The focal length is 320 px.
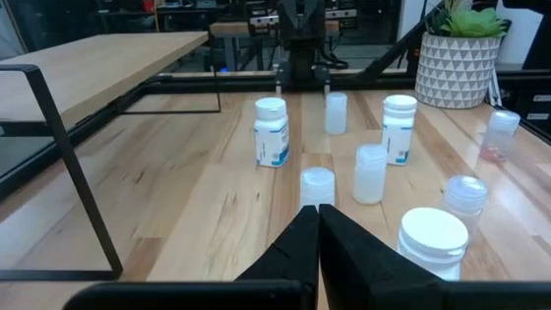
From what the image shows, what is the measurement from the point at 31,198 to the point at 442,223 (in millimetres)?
445

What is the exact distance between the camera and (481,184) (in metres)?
0.266

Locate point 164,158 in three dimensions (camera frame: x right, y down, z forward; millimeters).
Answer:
(-159, 6, 465)

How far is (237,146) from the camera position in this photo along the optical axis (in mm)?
490

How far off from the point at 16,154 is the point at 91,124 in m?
0.134

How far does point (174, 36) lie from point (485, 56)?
52.8cm

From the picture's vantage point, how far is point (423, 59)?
60.3 centimetres

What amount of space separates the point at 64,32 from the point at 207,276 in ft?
14.040

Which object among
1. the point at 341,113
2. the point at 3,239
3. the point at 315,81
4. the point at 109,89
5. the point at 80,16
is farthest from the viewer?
the point at 80,16

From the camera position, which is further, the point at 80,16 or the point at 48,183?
the point at 80,16

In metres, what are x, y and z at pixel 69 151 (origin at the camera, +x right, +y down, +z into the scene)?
(-0.140, -0.003, 0.220)

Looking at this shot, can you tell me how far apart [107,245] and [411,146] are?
0.404 meters

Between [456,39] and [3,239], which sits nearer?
[3,239]

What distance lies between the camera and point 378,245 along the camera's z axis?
7.2cm

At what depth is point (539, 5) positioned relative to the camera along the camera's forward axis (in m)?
0.676

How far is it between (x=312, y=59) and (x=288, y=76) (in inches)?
2.44

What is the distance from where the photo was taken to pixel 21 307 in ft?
0.836

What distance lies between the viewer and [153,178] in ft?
1.374

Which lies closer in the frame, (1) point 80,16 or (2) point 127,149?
(2) point 127,149

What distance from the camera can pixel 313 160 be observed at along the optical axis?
1.439 feet

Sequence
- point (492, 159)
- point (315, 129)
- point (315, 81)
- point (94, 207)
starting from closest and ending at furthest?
point (94, 207) → point (492, 159) → point (315, 129) → point (315, 81)

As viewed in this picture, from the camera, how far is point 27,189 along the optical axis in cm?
40.9

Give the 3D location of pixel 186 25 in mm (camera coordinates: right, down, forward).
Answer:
(-993, -1451, 3629)
